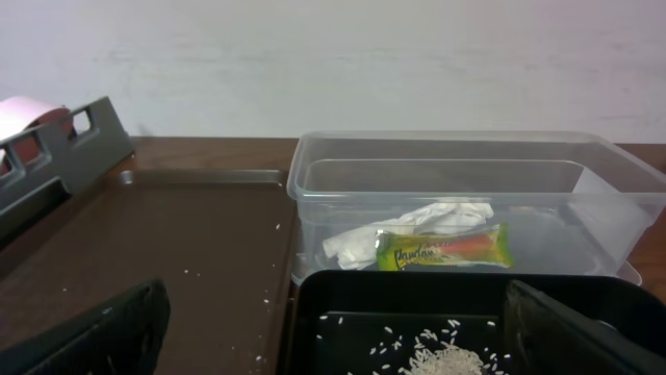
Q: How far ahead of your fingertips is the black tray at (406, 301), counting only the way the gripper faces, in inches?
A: That'd be 5.8 inches.
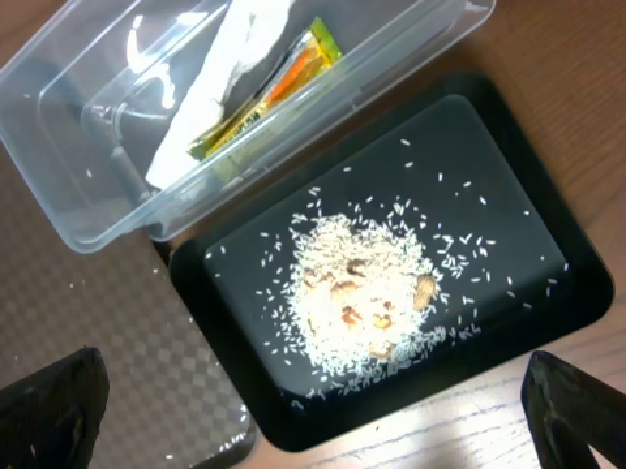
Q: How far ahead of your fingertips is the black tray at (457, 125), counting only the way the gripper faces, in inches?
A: That'd be 9.4 inches.
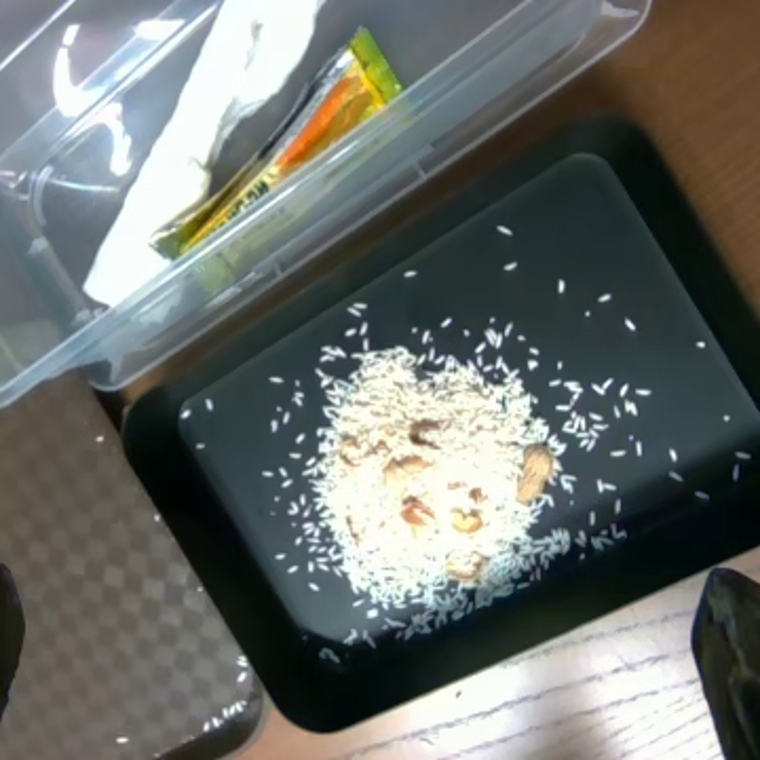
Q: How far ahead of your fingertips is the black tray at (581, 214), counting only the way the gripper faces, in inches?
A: That'd be 9.3 inches.
